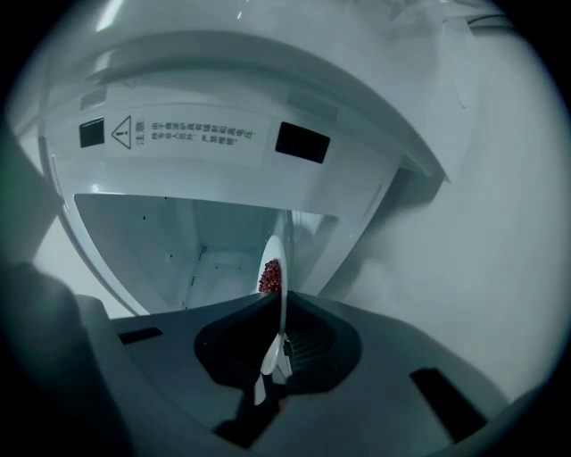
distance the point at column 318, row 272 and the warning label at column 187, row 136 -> 0.121 m
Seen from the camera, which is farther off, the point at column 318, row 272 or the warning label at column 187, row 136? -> the point at column 318, row 272
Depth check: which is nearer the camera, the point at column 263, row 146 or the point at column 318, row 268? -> the point at column 263, row 146
